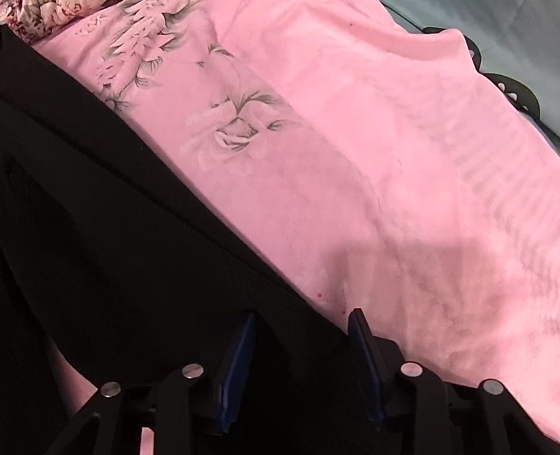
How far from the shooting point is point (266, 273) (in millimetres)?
132

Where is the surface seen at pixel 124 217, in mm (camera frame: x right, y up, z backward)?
(-80, 6, -128)

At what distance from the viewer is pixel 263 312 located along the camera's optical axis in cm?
12.1

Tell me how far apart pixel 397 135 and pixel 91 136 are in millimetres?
189

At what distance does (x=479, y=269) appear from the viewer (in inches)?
5.01

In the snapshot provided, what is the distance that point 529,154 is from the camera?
15.7 centimetres

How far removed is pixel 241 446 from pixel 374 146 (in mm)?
174

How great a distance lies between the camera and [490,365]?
0.117m

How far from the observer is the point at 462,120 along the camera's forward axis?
0.168 m

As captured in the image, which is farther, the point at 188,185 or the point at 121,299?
the point at 188,185

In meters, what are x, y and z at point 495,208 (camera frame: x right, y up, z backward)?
(0.136, 0.014, -0.141)

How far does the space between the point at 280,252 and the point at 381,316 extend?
0.061 meters

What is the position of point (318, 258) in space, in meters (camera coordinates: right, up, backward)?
(0.019, -0.015, -0.140)

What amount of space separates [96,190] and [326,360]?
0.145m

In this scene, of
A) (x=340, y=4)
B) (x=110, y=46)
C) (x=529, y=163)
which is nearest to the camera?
(x=529, y=163)

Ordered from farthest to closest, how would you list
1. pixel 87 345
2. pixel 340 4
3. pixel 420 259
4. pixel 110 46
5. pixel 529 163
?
1. pixel 110 46
2. pixel 340 4
3. pixel 529 163
4. pixel 420 259
5. pixel 87 345

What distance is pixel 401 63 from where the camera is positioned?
18.6cm

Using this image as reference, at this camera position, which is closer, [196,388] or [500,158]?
[196,388]

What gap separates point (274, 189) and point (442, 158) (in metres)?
0.107

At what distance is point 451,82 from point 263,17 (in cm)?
16.5

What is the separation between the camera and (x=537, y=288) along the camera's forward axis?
12.0 cm

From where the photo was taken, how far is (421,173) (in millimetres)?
148

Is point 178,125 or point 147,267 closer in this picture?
point 147,267
